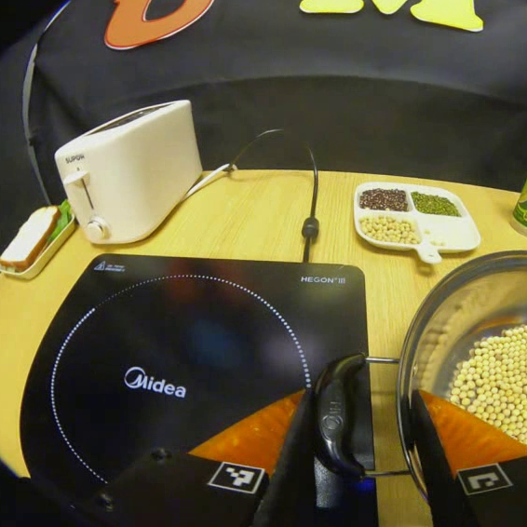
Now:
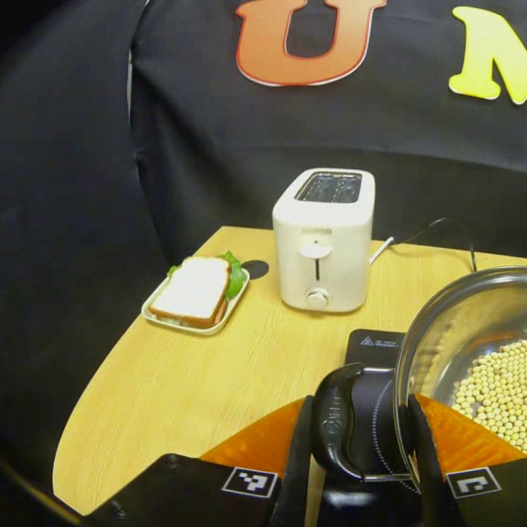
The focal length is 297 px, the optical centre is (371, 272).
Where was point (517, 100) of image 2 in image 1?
[386, 10]
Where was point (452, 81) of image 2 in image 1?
[303, 3]
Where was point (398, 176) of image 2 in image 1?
[248, 103]
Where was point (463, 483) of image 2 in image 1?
on the gripper
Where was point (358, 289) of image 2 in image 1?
[132, 216]
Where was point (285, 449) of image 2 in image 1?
on the gripper
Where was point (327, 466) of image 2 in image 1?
on the gripper
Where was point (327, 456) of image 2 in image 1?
on the gripper
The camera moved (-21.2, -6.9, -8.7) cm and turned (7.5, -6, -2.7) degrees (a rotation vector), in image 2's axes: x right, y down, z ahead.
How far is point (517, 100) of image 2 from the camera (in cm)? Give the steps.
Same point in image 1: (386, 10)
Lens distortion: too large to triangulate
Depth ≈ 46.0 cm
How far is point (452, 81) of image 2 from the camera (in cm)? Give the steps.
Same point in image 1: (303, 3)
Lens distortion: too large to triangulate
Depth ≈ 44.4 cm
